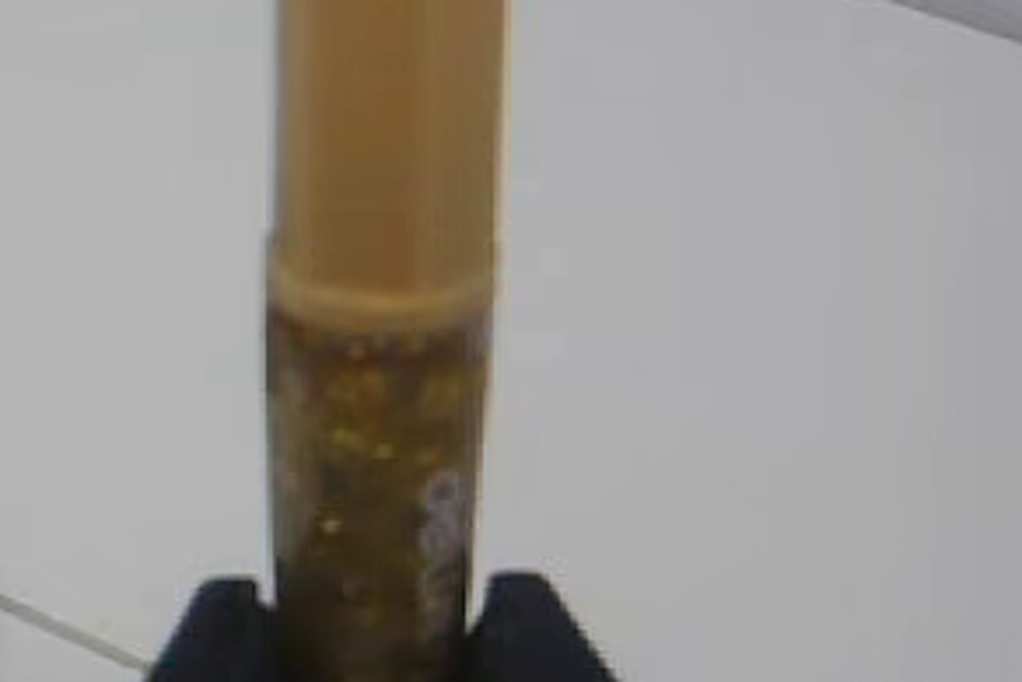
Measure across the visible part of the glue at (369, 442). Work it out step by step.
Physical size ≈ 1.3 cm
Endpoints: (267, 440), (480, 446)
Apparent size = sqrt((480 - 267)^2 + (446 - 440)^2) = 213 px
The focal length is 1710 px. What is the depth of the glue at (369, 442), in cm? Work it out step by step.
Depth = focal length * physical size / apparent size = 1710 * 1.3 / 213 = 10.4 cm
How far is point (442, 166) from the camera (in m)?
0.096
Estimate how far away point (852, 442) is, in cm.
59.5
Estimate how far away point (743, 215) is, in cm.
69.9
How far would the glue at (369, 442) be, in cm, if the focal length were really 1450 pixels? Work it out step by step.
Depth = focal length * physical size / apparent size = 1450 * 1.3 / 213 = 8.8 cm
